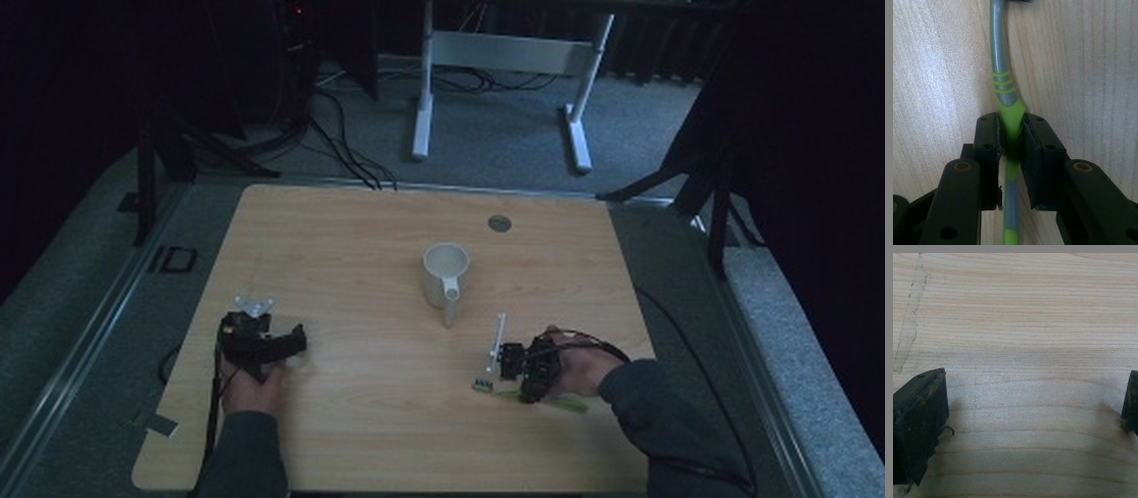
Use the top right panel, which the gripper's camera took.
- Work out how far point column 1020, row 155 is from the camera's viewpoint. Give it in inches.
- Looks like 3.8in.
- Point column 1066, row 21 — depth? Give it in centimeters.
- That's 9.4cm.
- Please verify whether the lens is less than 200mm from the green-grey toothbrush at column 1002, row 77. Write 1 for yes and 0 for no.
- 1
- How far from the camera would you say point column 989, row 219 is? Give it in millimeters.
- 129mm.
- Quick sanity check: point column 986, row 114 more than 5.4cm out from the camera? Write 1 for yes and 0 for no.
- 1
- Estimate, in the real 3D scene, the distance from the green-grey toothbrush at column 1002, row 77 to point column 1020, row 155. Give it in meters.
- Roughly 0.035m in a straight line.
